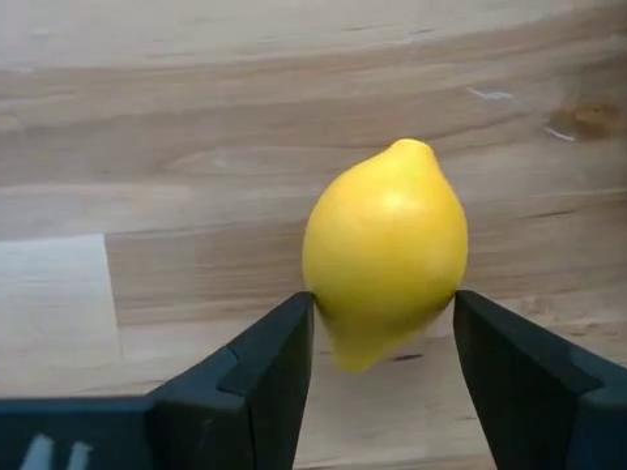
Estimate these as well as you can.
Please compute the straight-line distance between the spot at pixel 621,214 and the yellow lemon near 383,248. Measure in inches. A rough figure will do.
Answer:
Approximately 4 in.
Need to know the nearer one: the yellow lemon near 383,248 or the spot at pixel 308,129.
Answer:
The closer one is the yellow lemon near 383,248.
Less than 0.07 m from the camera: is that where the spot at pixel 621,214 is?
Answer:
nope
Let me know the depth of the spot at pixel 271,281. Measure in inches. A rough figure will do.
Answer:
Depth: 6 in.
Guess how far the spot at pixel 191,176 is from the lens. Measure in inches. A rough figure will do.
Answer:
6 in or so.
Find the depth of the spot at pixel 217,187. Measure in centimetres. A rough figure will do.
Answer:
Roughly 14 cm from the viewpoint.
